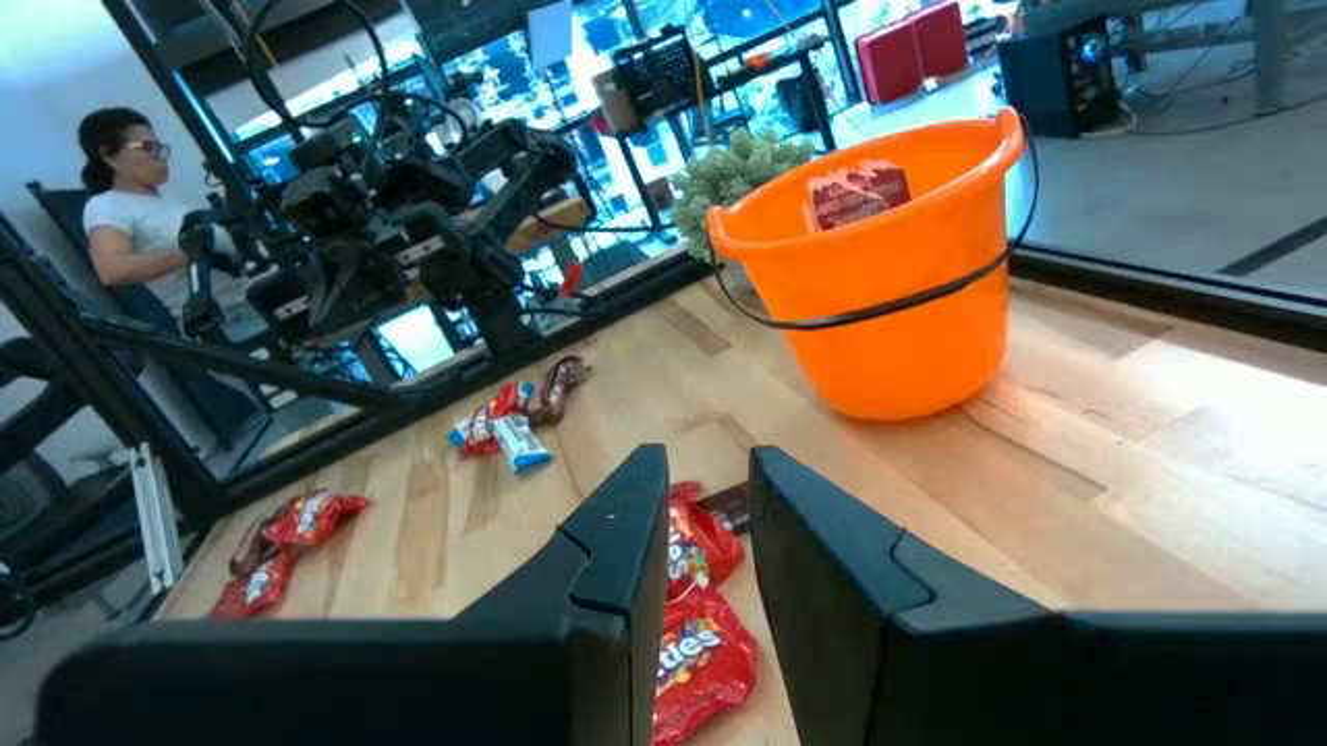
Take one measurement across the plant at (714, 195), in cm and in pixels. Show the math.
Actual size ≈ 11.8 cm
Edges: (680, 230), (774, 137)
Apparent size = √((774 - 680)² + (230 - 137)²) = 132 px
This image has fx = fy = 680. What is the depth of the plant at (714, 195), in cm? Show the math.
Distance from the camera = focal length × actual size / apparent size = 680 × 11.8 / 132 = 60.8 cm
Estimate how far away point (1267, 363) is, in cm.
31.7
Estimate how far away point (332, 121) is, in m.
0.584
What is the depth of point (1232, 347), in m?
0.335
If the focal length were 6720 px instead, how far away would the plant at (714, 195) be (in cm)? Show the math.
Distance from the camera = focal length × actual size / apparent size = 6720 × 11.8 / 132 = 600.7 cm
